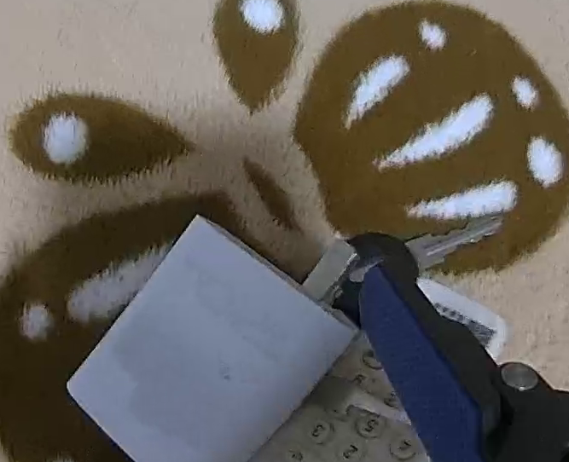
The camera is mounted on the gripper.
[INFO] sensor-to-spot at pixel (534,231) distance: 7 inches
[INFO] camera range to the spot at pixel (400,249): 7 inches
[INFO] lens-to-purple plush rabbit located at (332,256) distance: No purple plush rabbit in view
[INFO] the white square plastic box located at (216,355) camera depth: 5 inches
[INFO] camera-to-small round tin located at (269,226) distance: Not in view
